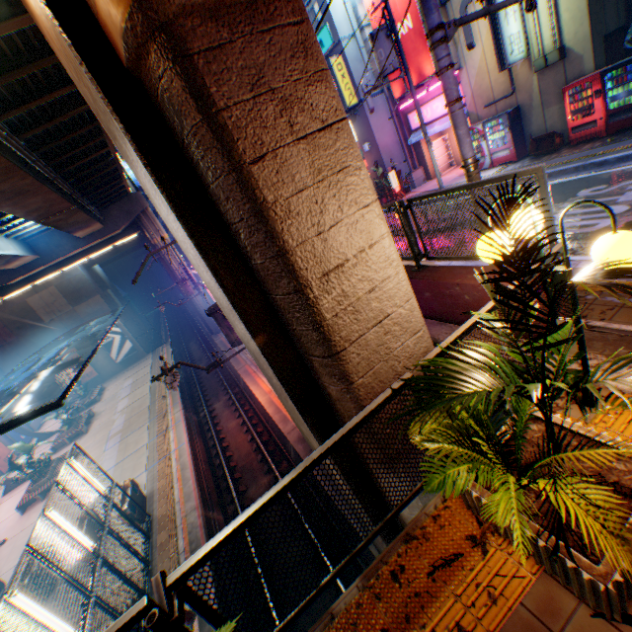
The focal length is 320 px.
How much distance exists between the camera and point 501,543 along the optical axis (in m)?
2.53

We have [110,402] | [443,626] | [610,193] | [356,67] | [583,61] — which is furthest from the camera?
[110,402]

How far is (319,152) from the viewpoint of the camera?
2.88 m

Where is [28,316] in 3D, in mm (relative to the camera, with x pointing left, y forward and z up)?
(31370, 34438, -54)

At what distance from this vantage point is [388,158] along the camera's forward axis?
63.0 feet

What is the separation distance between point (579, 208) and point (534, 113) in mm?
8389

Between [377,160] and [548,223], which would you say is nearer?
[548,223]

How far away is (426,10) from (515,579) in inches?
246

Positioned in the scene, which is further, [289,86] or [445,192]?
[445,192]

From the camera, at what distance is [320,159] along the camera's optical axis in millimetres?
2898

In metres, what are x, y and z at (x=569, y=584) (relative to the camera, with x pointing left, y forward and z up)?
(-1.69, 2.10, -1.78)

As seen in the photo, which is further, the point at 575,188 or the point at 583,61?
the point at 583,61

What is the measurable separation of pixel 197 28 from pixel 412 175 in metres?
19.8

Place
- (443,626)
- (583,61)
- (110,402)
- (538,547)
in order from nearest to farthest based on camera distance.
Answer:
(538,547) → (443,626) → (583,61) → (110,402)

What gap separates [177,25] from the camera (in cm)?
227

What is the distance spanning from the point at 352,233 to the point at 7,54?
11815 mm

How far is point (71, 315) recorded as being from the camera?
119 feet

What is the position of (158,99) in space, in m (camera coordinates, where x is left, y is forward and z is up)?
(1.36, 2.73, 1.87)

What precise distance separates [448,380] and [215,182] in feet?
8.17

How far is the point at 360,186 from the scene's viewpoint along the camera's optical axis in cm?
313

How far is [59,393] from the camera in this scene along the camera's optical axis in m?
36.8

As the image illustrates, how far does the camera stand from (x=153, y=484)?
16109mm

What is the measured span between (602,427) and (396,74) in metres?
20.0
